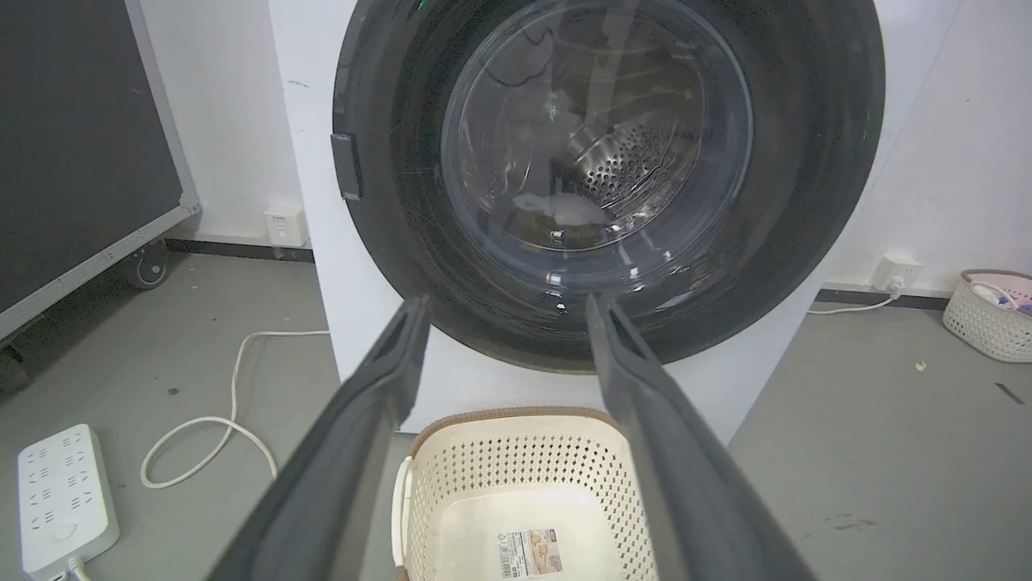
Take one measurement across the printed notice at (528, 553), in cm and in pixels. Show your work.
True size ≈ 8.2 cm
Endpoints: (499, 557), (559, 549)
Apparent size = √((559 - 499)² + (557 - 549)²) = 61 px
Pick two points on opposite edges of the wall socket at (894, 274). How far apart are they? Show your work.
True size ≈ 10.9 cm
Endpoints: (878, 265), (913, 284)
Apparent size = √((913 - 878)² + (284 - 265)²) = 40 px
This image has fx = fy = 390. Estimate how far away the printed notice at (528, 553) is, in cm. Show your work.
Distance from the camera = focal length × true size / apparent size = 390 × 8.2 / 61 = 52.4 cm
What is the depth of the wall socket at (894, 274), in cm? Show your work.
Distance from the camera = focal length × true size / apparent size = 390 × 10.9 / 40 = 106.3 cm
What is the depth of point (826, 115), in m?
0.33
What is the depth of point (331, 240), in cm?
45.6
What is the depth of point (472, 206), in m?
0.45
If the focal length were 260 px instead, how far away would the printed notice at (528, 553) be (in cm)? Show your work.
Distance from the camera = focal length × true size / apparent size = 260 × 8.2 / 61 = 35.0 cm
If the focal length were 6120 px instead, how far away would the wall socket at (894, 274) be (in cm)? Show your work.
Distance from the camera = focal length × true size / apparent size = 6120 × 10.9 / 40 = 1667.7 cm
